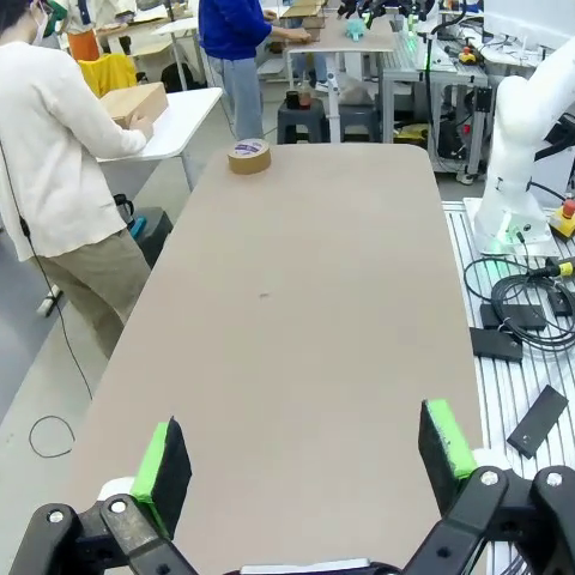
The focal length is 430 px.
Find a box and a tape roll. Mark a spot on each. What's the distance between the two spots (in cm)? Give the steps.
Box: at (147, 98), depth: about 139.3 cm
Tape roll: at (252, 155), depth: about 104.8 cm
Difference across the image: about 50.4 cm
Depth difference = 139.3 - 104.8 = 34.5 cm
Straight-line distance = sqrt(difference across the image^2 + depth difference^2) = sqrt(50.4^2 + 34.5^2) = 61.1 cm
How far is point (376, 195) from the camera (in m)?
0.94
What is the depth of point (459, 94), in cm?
241.6
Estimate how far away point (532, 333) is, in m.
0.75
